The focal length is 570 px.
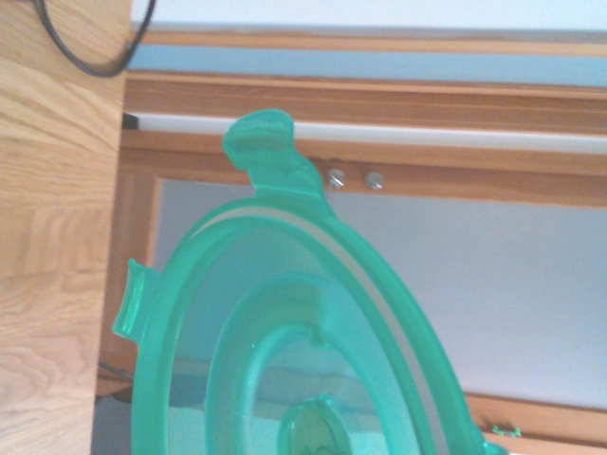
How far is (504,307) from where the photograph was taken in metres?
1.626

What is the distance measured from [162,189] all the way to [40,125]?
5.067ft

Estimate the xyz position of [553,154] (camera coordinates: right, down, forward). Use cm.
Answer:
(67.5, -18.3, 157.7)

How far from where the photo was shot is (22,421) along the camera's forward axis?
429 mm

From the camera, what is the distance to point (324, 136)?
1667mm

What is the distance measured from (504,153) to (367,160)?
14.87 inches

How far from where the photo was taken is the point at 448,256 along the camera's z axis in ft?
5.419

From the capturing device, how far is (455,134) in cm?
151.9

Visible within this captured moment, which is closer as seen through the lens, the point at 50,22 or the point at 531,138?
the point at 50,22

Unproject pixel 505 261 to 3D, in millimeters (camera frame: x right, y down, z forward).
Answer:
(564, 110, 1622)

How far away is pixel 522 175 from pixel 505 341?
1.533 feet

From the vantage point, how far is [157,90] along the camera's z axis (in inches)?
65.11

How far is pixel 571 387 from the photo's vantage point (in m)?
1.603

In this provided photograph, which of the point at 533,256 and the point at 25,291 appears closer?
the point at 25,291

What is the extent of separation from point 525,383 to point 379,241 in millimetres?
564

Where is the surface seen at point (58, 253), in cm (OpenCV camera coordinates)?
(-18.9, 2.4, 44.6)

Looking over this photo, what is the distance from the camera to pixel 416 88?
4.788 feet

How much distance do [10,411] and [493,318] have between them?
4.692 feet

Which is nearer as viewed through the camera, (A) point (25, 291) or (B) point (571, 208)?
(A) point (25, 291)

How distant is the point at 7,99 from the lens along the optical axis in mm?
378

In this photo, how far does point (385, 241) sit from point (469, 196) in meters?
0.269
